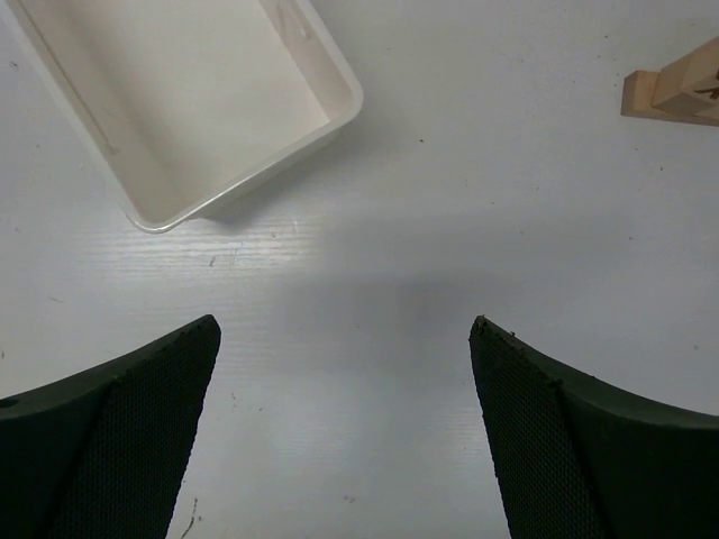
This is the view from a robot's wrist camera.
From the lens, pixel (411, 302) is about 34.0 cm away.
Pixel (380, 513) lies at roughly 34.7 cm from the camera.
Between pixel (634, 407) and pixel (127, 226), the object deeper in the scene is pixel (127, 226).
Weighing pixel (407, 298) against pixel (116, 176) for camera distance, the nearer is pixel (116, 176).
